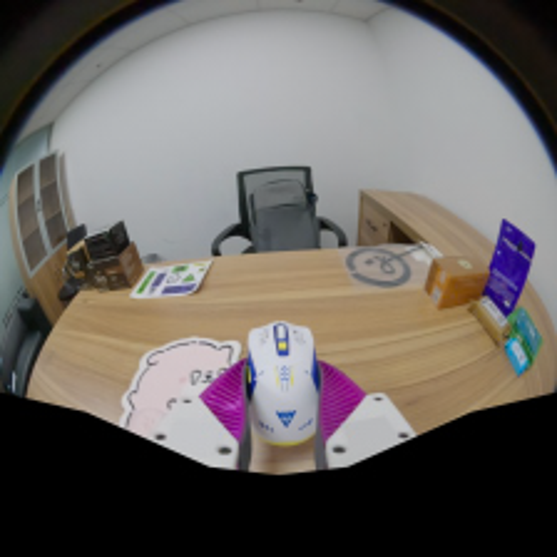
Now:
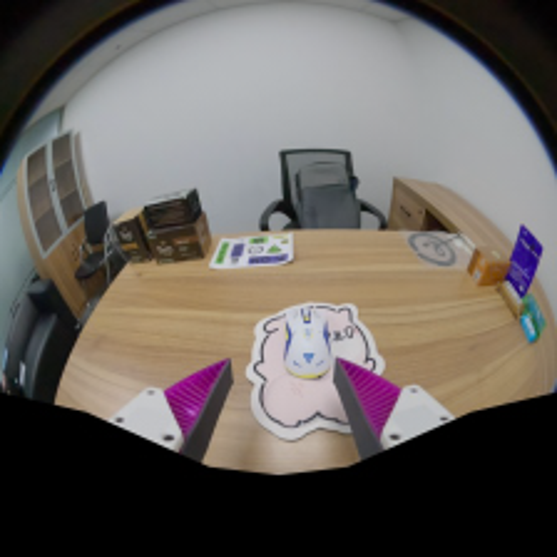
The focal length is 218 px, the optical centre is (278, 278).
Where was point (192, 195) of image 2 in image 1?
[117, 227]
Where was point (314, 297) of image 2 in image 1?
[202, 331]
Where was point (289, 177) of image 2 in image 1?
[246, 199]
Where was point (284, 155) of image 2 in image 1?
[242, 176]
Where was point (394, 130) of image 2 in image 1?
[362, 140]
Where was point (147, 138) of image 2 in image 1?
[121, 163]
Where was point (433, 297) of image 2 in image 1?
[358, 331]
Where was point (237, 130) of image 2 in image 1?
[201, 153]
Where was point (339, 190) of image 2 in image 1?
[294, 209]
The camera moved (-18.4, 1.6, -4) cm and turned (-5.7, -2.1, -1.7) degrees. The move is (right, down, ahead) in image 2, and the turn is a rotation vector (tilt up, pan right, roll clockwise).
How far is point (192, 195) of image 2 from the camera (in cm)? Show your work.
Same point in image 1: (117, 227)
Lens distortion: too large to triangulate
Depth ≈ 47.0 cm
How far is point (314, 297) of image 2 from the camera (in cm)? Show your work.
Same point in image 1: (202, 331)
Lens distortion: too large to triangulate
Depth ≈ 40.2 cm
